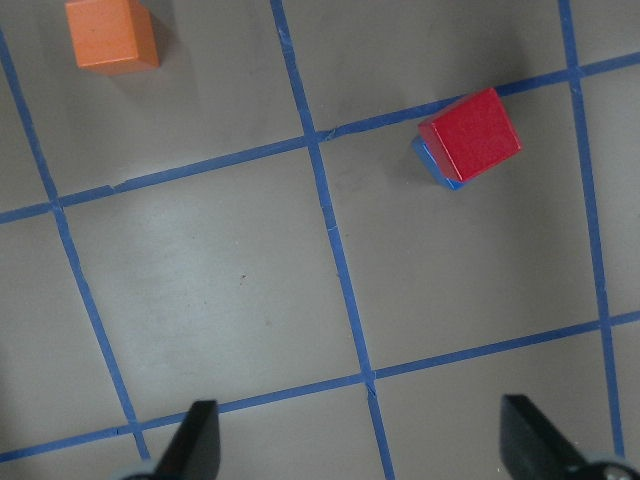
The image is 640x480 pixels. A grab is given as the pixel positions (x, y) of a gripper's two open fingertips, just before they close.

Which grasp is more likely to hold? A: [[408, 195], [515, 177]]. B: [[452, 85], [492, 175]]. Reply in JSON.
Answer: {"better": "B", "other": "slips"}

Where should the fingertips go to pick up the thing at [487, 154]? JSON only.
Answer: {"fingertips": [[462, 192], [471, 77]]}

